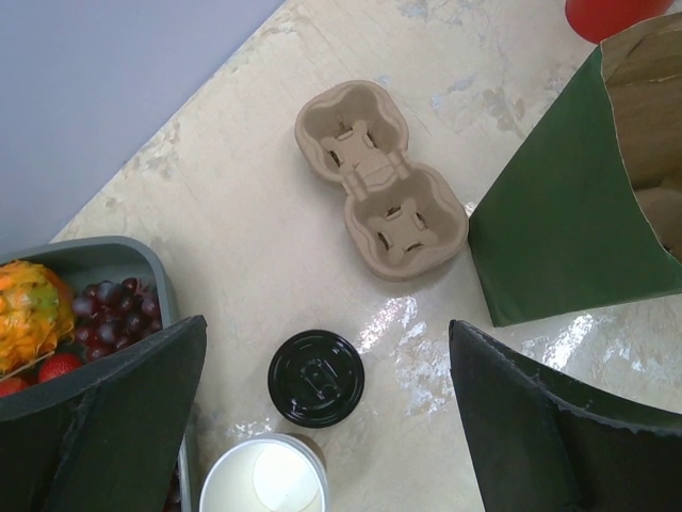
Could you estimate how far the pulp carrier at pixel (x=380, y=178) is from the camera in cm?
Approximately 40.4 cm
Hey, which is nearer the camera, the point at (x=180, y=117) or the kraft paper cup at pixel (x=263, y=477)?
The kraft paper cup at pixel (x=263, y=477)
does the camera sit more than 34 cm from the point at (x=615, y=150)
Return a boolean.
False
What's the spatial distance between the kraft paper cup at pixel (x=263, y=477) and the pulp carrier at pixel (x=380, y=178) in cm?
Approximately 27.4 cm
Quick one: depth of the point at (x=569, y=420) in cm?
Approximately 6.9 cm
